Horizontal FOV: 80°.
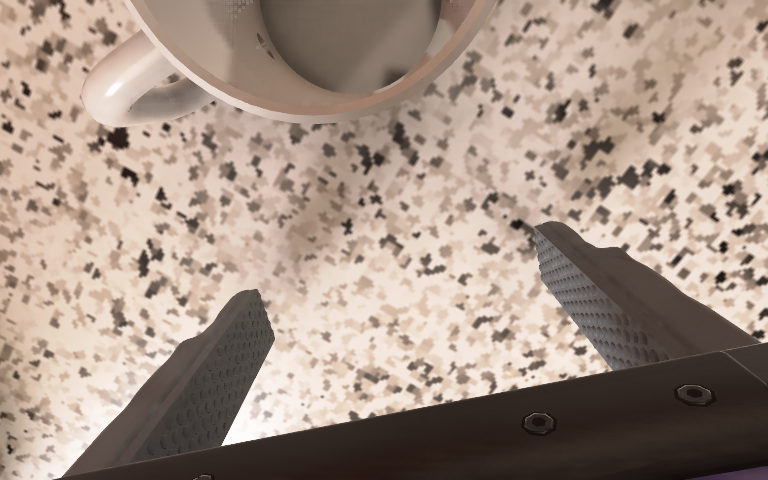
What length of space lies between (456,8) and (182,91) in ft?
0.300

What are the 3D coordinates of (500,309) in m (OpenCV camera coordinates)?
(0.053, 0.032, 0.212)

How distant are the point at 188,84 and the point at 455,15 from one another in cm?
9.1

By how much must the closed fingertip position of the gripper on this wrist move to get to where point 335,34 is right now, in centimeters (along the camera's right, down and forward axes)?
(-2.4, -9.5, -1.2)

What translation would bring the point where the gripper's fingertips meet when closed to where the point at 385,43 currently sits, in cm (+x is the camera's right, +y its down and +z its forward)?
(-0.5, -9.2, -1.1)

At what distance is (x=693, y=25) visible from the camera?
175 millimetres

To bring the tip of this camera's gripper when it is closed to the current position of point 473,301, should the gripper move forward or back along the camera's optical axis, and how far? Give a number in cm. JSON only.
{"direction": "forward", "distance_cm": 2.6}

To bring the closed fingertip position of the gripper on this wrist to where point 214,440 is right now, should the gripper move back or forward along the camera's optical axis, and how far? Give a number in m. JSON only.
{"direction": "back", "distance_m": 0.054}

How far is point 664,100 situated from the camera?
0.183 metres

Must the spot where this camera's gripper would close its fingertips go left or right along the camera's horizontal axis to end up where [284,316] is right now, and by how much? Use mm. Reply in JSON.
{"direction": "left", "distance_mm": 52}

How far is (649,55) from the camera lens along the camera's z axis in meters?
0.178

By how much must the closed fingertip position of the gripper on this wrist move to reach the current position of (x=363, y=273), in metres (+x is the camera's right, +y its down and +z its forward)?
(-0.015, -0.003, 0.023)

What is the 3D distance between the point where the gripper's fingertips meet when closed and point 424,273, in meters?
0.026

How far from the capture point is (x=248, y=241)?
20.5cm

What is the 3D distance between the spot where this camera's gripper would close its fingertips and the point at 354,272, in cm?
3.0

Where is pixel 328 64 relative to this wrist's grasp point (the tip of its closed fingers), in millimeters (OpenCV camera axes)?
(-27, -85, -8)

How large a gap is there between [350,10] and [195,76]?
0.097 metres

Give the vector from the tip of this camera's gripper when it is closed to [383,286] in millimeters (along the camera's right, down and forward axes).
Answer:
(-6, 3, 25)

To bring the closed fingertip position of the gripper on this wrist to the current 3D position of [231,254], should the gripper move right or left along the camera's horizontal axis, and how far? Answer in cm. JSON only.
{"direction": "left", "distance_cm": 7.4}

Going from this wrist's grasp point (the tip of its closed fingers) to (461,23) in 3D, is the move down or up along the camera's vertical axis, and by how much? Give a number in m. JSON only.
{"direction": "up", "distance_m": 0.061}
